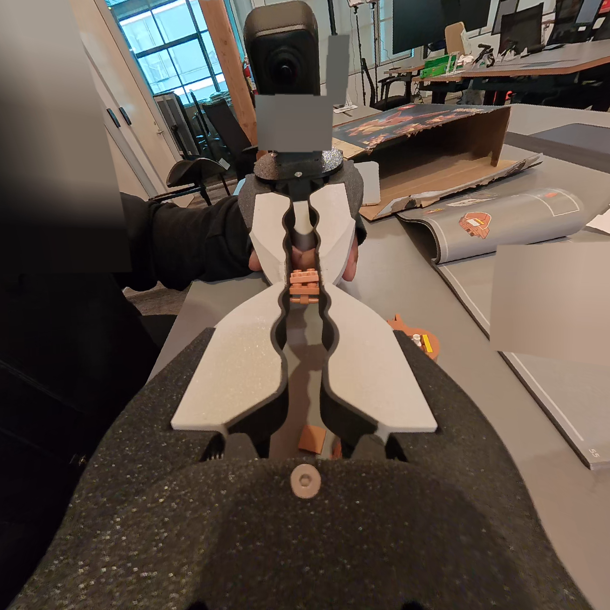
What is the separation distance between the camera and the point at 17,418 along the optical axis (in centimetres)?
16.9

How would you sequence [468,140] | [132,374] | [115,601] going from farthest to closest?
[468,140] → [132,374] → [115,601]

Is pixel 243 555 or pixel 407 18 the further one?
pixel 407 18

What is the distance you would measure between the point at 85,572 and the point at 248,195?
19.9 cm

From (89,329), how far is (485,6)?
23.471 ft

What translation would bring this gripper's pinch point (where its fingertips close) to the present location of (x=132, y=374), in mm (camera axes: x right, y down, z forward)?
(-186, 85, 132)

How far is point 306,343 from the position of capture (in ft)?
0.773

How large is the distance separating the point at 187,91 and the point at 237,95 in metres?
2.951

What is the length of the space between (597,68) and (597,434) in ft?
9.291

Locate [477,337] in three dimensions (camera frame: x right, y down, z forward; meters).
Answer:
(0.135, 0.026, 0.200)

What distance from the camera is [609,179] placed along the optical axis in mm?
316

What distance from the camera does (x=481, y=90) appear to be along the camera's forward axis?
2260mm

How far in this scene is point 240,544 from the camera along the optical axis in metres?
0.042

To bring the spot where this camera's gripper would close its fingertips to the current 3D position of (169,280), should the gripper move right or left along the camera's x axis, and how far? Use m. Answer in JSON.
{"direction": "left", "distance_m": 0.197}

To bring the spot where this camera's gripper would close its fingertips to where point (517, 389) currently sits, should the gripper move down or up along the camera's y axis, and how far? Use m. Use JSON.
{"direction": "down", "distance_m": 0.064}

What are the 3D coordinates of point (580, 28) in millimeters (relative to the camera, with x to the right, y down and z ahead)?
(2331, -2336, 2164)

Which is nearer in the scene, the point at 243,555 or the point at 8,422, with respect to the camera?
the point at 243,555

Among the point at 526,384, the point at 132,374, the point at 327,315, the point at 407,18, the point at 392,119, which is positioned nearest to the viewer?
the point at 327,315

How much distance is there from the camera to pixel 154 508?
0.150ft

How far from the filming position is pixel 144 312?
1.693 metres

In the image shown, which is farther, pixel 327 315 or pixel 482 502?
pixel 327 315

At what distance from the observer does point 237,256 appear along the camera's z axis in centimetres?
32.0

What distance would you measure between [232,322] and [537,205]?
0.302 meters

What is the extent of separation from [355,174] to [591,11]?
143.19 inches

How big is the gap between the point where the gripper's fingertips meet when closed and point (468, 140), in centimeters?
52.9

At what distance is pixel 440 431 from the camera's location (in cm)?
6.3

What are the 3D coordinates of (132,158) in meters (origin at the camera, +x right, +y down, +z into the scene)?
(-1.826, -1.554, 2.712)
